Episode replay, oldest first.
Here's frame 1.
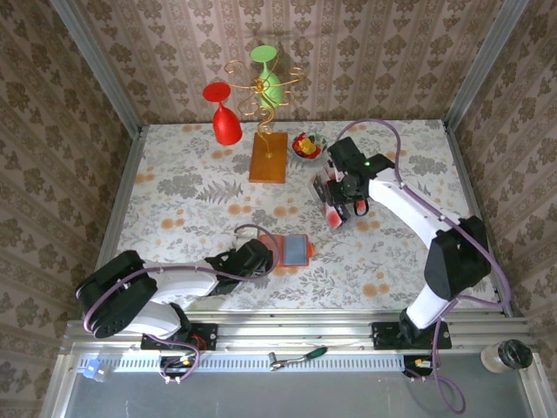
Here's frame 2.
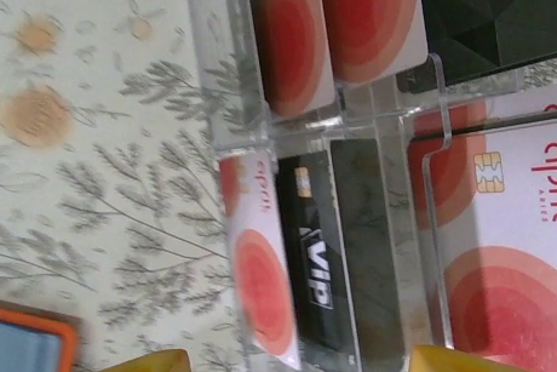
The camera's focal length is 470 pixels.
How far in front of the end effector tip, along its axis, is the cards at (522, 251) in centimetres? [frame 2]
3.8 cm

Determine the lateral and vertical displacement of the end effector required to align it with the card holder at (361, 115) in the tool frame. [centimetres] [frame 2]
2.1 cm right, 2.8 cm up

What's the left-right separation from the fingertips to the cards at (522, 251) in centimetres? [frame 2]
6.0 cm right

